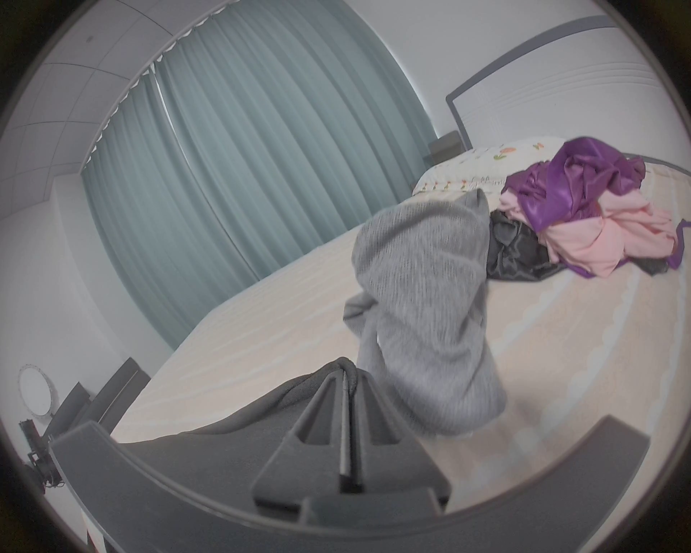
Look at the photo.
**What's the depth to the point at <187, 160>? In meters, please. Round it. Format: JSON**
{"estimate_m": 1.01}

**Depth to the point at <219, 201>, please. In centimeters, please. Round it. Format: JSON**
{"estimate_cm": 116}

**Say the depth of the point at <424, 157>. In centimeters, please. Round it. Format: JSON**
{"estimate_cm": 117}

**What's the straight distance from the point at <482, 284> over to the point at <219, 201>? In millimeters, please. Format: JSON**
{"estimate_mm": 1568}

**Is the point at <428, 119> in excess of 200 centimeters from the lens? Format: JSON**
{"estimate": false}

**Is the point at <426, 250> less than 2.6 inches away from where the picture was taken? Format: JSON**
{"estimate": false}

